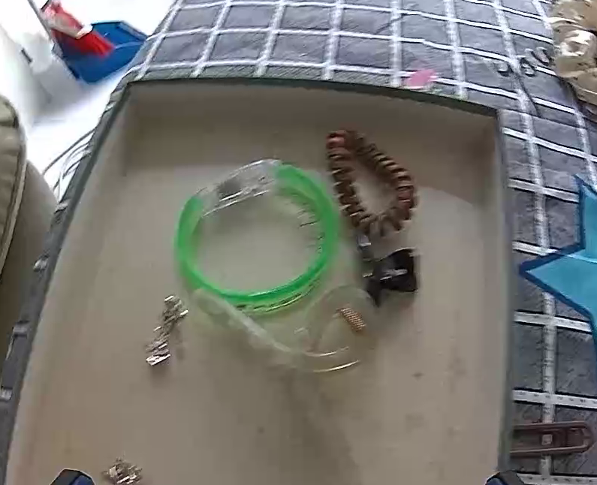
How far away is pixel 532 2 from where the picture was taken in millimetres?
343

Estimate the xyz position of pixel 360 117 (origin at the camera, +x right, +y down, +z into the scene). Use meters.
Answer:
(0.034, -0.071, 0.251)

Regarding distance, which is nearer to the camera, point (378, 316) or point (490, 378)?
point (490, 378)

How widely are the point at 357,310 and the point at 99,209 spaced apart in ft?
0.48

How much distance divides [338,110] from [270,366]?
142 mm

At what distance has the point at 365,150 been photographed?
24.5 cm

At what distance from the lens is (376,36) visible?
0.31 meters

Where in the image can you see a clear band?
[330,347]

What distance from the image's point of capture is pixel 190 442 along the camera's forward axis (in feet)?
0.62

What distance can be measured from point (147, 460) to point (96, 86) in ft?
3.91

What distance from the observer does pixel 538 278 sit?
0.22 m

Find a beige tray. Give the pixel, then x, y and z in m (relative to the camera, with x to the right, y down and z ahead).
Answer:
[502, 279], at (0.091, 0.013, 0.193)

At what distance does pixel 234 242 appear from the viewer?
0.23 metres

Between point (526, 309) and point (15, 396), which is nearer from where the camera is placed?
point (15, 396)

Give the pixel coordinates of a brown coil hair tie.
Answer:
(375, 182)

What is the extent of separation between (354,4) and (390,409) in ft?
0.98

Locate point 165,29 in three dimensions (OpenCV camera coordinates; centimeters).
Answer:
(-10.1, -17.3, 33.1)

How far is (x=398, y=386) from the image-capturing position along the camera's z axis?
19.7 centimetres

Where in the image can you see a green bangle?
(194, 249)

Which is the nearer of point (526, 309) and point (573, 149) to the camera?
point (526, 309)

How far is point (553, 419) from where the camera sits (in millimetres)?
187
